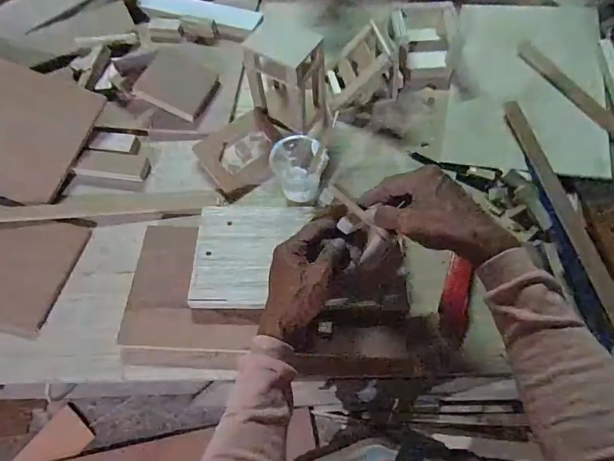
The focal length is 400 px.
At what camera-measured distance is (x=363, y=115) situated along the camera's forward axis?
65.1 centimetres

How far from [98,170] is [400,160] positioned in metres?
0.462

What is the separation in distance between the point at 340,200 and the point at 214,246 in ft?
0.575

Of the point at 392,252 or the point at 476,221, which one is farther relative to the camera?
the point at 392,252

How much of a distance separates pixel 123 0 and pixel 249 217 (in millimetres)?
562

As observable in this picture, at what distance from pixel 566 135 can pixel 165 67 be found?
64.2cm

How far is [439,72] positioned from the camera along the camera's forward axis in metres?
0.676

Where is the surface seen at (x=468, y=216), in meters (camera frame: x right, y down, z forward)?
(0.141, -0.012, 0.347)

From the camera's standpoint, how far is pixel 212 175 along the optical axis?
0.594 m

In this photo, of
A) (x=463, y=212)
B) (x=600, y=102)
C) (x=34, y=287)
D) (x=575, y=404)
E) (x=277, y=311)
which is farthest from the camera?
(x=34, y=287)

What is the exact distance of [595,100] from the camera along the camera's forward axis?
59.7 centimetres

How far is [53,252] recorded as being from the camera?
69.7 centimetres

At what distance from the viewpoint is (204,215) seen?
533 mm

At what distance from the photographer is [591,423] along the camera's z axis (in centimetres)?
27.7

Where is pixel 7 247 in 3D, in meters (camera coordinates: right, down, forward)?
(-0.485, 0.027, 0.639)

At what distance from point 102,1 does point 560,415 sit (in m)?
0.937

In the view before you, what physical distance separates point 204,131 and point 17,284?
1.299 feet

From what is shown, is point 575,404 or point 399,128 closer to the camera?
point 575,404

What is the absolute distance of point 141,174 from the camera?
1.970ft

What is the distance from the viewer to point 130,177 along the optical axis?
1.969ft

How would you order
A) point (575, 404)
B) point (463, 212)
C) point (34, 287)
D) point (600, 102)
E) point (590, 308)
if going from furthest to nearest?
point (34, 287) > point (600, 102) > point (590, 308) > point (463, 212) > point (575, 404)

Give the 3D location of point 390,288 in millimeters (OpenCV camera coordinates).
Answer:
(104, 72, 488)

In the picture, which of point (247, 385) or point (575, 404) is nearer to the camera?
point (575, 404)
